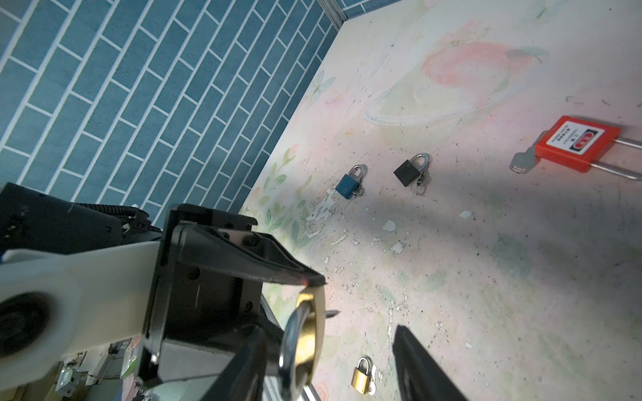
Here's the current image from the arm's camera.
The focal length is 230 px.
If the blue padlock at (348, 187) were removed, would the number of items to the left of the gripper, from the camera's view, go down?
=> No.
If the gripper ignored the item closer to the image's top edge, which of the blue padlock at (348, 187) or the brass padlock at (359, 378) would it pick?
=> The brass padlock.
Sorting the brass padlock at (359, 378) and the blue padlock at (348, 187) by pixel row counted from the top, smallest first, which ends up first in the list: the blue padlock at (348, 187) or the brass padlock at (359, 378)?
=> The blue padlock.
